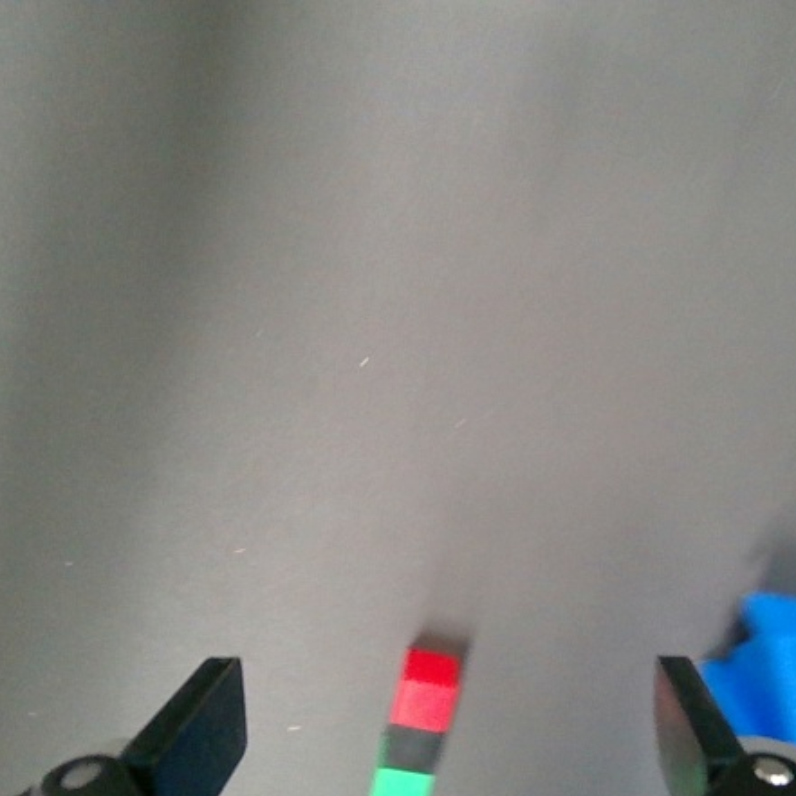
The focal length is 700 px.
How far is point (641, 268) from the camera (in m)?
0.424
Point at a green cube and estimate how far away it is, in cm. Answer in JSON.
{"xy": [401, 793], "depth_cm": 45.8}
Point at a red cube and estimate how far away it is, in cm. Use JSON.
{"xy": [430, 681], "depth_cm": 44.6}
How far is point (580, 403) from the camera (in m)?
0.440
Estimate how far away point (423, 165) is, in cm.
40.1
